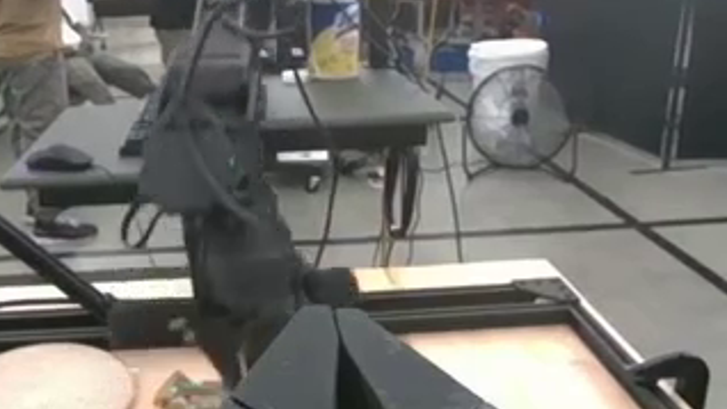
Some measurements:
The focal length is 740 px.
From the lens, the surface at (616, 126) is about 4.42 meters away.
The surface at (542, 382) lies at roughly 0.75 meters from the camera.
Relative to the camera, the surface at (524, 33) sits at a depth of 5.16 meters.
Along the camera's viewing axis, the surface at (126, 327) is 0.79 meters out.
